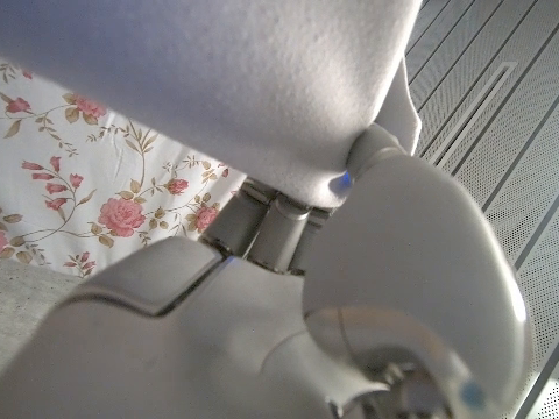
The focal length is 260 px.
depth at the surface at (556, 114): 100.7 centimetres
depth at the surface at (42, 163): 51.5 centimetres
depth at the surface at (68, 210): 55.9 centimetres
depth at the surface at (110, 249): 62.4 centimetres
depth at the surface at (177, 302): 6.5 centimetres
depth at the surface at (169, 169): 60.9 centimetres
